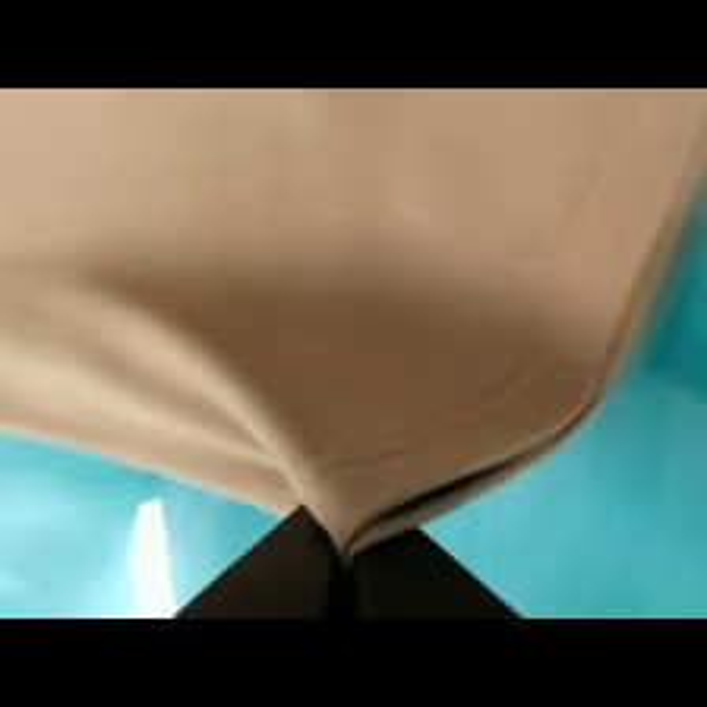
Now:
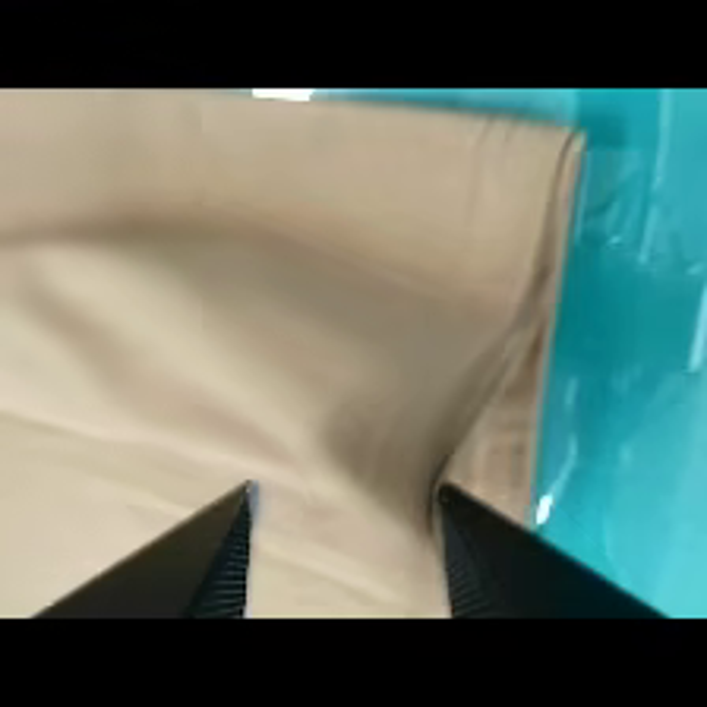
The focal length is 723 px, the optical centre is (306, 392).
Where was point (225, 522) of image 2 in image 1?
on the gripper
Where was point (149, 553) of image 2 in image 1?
on the gripper
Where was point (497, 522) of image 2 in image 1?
on the gripper
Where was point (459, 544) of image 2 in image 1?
on the gripper
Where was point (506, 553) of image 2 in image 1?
on the gripper
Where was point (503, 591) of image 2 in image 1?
on the gripper
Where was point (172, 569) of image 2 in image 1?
on the gripper
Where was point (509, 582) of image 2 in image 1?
on the gripper
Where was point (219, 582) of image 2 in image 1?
on the gripper
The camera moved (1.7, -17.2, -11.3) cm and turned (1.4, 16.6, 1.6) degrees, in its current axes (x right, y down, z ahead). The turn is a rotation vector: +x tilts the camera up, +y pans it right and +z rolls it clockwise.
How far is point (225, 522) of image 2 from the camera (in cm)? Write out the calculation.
Same point in image 1: it moves with the camera, so can't triangulate
Estimated depth ≈ 14.1 cm
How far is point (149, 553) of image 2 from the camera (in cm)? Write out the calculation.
Same point in image 1: it moves with the camera, so can't triangulate
Estimated depth ≈ 12.6 cm
